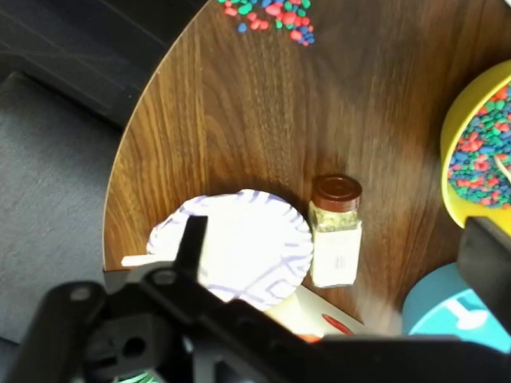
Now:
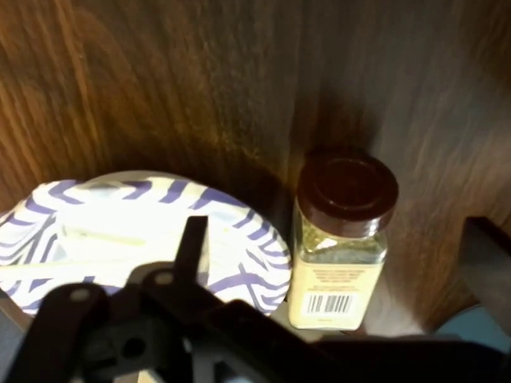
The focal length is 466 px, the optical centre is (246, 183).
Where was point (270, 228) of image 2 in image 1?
[300, 216]
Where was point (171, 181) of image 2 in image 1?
[252, 191]
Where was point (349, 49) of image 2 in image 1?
[328, 122]
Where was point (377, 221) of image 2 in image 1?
[354, 201]
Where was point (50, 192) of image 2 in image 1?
[195, 202]
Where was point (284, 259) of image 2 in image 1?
[309, 235]
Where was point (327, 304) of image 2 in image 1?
[334, 263]
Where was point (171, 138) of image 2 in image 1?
[243, 177]
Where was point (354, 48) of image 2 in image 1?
[330, 122]
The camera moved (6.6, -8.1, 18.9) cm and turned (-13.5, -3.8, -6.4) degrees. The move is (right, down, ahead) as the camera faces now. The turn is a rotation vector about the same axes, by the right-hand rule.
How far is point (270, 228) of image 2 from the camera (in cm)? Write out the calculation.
Same point in image 1: (300, 216)
Lens distortion: small
Without the rotation = (300, 216) rotated by (13.5, 3.8, 6.4) degrees = (334, 113)
Shift in y = 113 - 228 = -115 px
Pixels from centre = 113 - 183 = -70 px
Depth = (focal length * move down - pixels from centre * move ahead) / shift = (466 * (-8.1) - (-70) * 18.9) / (-115) = (-3774.6 - (-1323)) / (-115) = -2451.6 / (-115) = 21.3 cm
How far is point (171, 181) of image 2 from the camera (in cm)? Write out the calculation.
Same point in image 1: (252, 191)
Lens distortion: small
Without the rotation = (252, 191) rotated by (13.5, 3.8, 6.4) degrees = (289, 82)
Shift in x = 289 - 171 = 118 px
Pixels from centre = 289 - 246 = 43 px
Depth = (focal length * move right - pixels from centre * move ahead) / shift = (466 * 6.6 - 43 * 18.9) / 118 = (3075.6 - 812.7) / 118 = 2262.9 / 118 = 19.2 cm
